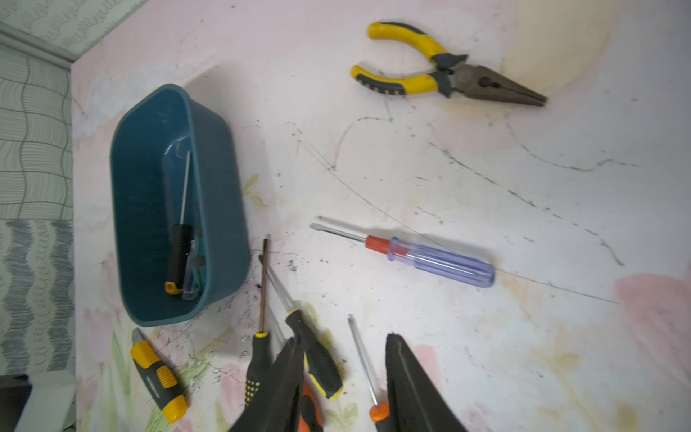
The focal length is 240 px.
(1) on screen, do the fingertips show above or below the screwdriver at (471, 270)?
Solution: Below.
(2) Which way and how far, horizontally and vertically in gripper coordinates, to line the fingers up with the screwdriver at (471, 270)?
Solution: Right: 0.098 m, then down: 0.033 m.
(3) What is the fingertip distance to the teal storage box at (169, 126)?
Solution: Roughly 0.374 m.
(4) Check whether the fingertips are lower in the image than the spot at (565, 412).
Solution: No.
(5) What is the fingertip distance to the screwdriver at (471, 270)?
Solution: Roughly 0.134 m.
